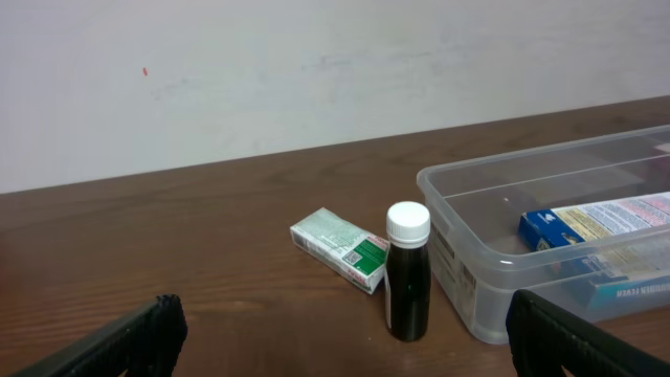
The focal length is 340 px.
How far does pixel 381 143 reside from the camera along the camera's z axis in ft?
2.019

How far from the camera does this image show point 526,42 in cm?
58.4

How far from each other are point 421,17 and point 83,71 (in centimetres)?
53.1

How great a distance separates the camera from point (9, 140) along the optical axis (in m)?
0.545

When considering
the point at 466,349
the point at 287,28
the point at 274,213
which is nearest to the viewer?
the point at 466,349

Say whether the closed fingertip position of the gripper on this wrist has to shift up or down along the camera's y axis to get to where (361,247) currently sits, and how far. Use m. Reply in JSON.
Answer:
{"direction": "down", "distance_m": 0.023}

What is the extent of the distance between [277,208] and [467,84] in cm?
40.6

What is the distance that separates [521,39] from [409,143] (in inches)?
10.26

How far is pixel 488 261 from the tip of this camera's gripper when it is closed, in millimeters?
154

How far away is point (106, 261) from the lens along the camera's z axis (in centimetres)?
39.8

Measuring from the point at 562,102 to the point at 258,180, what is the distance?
1.941 ft

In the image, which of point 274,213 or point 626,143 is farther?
point 274,213

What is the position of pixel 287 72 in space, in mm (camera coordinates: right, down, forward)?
(-83, -190, 554)

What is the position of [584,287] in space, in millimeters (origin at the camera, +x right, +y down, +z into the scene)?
(169, 67, 231)

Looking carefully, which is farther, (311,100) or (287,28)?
(311,100)

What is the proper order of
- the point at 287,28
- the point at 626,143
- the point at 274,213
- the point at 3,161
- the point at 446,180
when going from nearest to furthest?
the point at 446,180 < the point at 626,143 < the point at 274,213 < the point at 287,28 < the point at 3,161

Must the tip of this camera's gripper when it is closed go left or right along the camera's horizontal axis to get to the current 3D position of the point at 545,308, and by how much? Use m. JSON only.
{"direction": "right", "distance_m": 0.050}

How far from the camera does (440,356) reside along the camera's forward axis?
25.8 cm

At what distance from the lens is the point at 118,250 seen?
413 millimetres

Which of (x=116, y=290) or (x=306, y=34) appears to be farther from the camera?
(x=306, y=34)

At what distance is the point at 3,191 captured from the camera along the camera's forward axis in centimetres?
58.3

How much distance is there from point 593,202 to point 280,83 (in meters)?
0.459

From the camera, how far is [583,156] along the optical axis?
1.118 feet

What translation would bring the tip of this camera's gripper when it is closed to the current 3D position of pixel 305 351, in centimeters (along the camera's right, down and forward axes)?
(-2.6, 9.7, 17.7)

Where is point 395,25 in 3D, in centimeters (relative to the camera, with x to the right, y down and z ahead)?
(9.1, -26.1, 54.1)

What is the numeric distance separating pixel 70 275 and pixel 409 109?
1.797 feet

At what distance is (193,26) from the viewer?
1.653ft
